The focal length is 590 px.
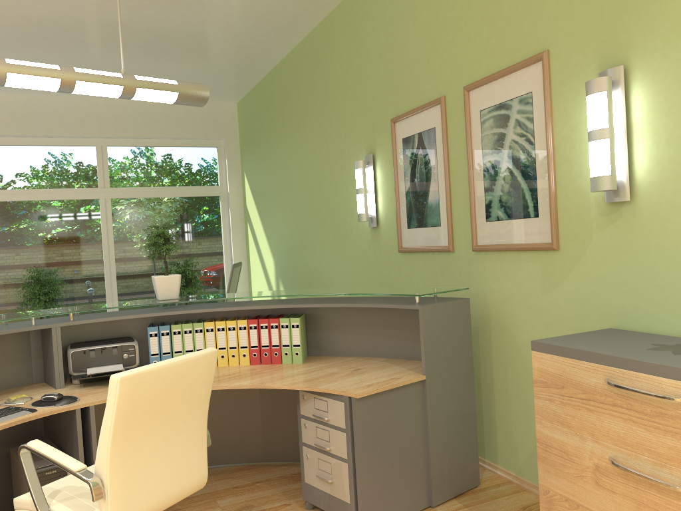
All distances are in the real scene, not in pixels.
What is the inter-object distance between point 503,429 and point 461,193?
4.71 feet

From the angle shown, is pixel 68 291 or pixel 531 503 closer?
pixel 531 503

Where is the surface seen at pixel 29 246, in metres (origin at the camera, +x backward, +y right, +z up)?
(-7.50, -3.95, 0.11)

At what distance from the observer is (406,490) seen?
3027mm

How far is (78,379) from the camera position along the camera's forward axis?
10.7ft

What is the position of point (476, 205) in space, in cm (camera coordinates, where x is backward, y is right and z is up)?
(-354, 82, 30)

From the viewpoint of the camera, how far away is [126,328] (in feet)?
12.3

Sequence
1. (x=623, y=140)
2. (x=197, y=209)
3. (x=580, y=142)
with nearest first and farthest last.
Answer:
1. (x=623, y=140)
2. (x=580, y=142)
3. (x=197, y=209)

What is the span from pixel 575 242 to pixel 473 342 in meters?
1.06

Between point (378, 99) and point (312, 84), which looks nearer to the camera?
point (378, 99)

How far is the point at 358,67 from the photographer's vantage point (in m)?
4.86

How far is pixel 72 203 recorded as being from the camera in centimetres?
770

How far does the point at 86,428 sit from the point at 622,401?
99.1 inches

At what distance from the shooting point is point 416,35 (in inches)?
159

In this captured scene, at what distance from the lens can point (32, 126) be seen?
7399 mm

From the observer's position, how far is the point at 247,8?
5.11 meters

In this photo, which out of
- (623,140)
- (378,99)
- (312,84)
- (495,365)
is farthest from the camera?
(312,84)

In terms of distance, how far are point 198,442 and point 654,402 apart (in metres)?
1.68

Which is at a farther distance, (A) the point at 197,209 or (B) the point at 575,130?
(A) the point at 197,209

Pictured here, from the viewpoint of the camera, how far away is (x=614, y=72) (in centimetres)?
255

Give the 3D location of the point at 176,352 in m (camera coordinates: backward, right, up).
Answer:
(-3.62, -1.01, -0.59)

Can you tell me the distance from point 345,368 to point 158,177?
5647 millimetres

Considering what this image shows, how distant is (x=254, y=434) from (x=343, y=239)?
2.05 metres
